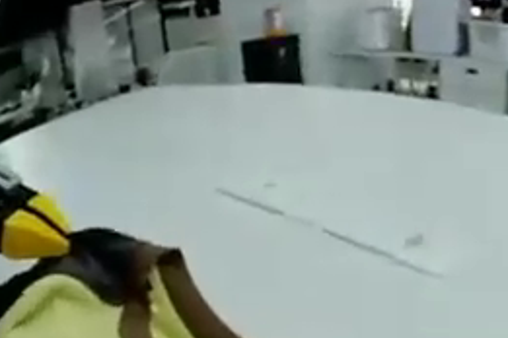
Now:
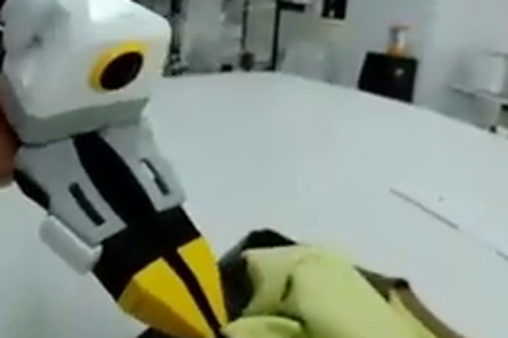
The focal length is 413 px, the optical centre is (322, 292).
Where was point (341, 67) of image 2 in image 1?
[227, 60]
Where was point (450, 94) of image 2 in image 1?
[338, 61]
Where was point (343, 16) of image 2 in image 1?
[218, 11]
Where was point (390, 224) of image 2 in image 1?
[202, 233]
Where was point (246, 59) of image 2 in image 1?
[142, 75]
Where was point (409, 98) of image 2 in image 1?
[294, 75]
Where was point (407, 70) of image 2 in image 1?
[290, 48]
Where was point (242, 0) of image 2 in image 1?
[125, 20]
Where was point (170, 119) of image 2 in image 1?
[33, 171]
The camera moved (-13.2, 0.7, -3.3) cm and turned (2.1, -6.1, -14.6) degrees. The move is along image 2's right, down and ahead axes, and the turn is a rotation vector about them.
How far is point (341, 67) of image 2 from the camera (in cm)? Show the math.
Same point in image 1: (227, 60)
Lens distortion: too large to triangulate
Depth ≈ 311.6 cm
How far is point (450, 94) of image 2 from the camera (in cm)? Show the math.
Same point in image 1: (338, 61)
Lens distortion: too large to triangulate
Depth ≈ 263.8 cm
